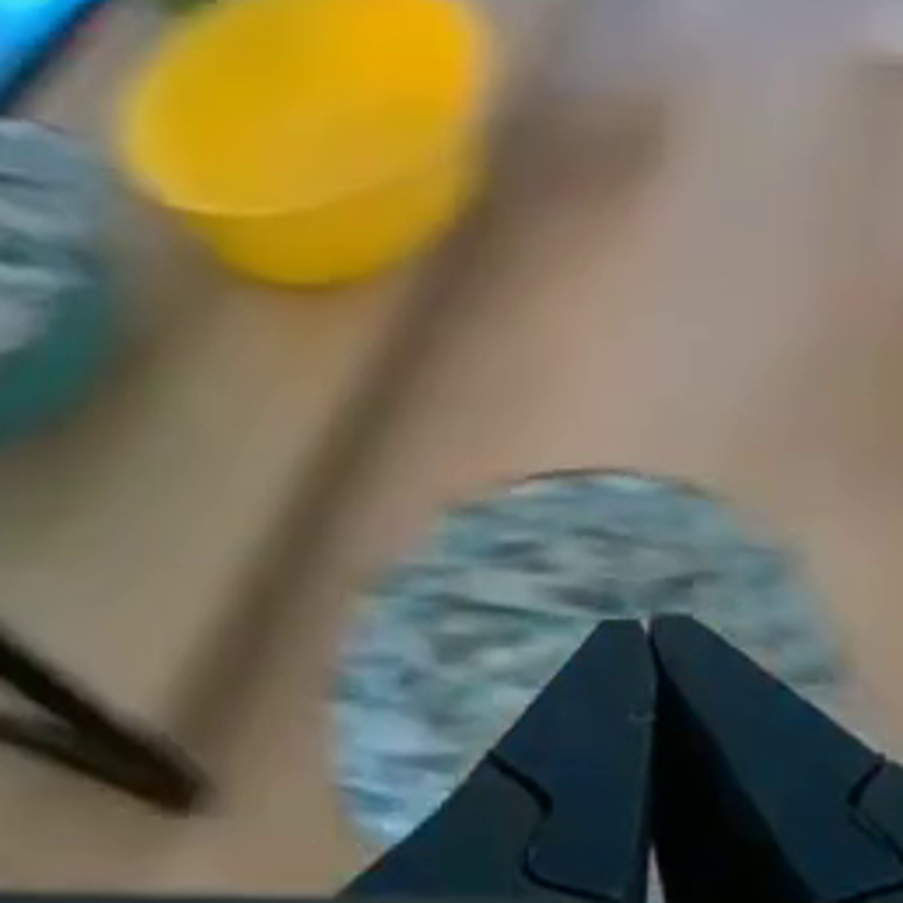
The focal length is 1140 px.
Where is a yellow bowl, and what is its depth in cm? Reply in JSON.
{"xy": [299, 117], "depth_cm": 39.4}
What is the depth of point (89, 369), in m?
0.34
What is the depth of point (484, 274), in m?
0.42
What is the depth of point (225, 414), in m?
0.35
